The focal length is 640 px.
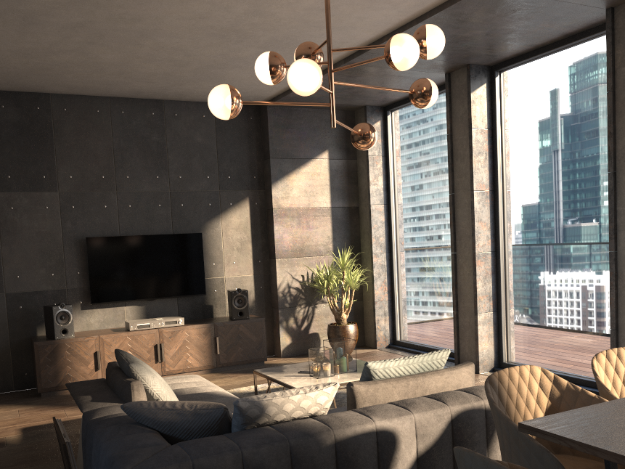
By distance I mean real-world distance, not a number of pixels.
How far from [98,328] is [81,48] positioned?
300 centimetres

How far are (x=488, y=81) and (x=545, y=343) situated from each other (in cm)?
258

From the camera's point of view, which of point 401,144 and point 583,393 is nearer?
point 583,393

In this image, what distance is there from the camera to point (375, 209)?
798 cm

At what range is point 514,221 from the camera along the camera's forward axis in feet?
20.2

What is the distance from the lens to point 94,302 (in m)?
6.90

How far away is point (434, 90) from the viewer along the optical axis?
4167mm

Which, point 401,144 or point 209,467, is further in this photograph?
point 401,144

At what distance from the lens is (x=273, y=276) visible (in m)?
7.82

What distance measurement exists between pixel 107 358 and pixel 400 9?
170 inches

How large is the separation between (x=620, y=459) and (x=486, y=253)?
4.70m

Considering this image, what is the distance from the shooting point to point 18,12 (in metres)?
4.62

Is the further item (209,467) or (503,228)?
(503,228)

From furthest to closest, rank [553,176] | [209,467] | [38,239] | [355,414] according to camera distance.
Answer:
[38,239]
[553,176]
[355,414]
[209,467]

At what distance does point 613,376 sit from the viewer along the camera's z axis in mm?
2832

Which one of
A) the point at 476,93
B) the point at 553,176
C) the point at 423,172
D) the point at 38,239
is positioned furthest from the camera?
the point at 423,172

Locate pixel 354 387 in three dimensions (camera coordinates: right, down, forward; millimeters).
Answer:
(206, 750, 3093)

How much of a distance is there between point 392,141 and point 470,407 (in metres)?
5.35

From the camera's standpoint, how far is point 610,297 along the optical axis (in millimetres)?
4849

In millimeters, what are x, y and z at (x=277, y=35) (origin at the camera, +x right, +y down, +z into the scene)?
(-277, -1591, 5327)

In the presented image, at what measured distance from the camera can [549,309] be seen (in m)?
5.79

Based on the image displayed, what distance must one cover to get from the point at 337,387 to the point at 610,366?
49.1 inches

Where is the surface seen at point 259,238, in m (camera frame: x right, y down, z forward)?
(-0.64, 0.05, 7.85)
